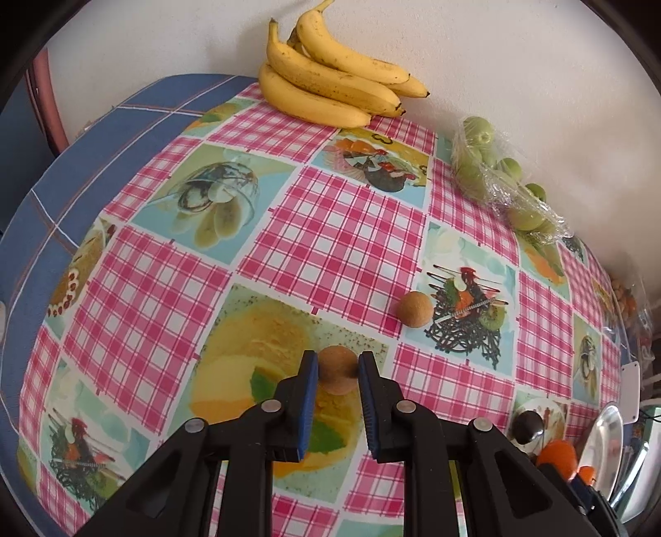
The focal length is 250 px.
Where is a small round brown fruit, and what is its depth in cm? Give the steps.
Location: (414, 308)
Edge pixels: (405, 325), (425, 295)
Size in the image = sqrt((425 - 405)^2 + (325 - 295)^2) = 36 px
Physical size ≈ 2.5 cm
Distance from the camera = focal length * physical size / size in the image = 250 * 2.5 / 36 = 17.4 cm
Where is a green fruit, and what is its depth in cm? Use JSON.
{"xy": [478, 129], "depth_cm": 22.7}
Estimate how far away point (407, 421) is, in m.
0.072
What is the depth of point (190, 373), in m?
0.136
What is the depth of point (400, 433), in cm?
7.1
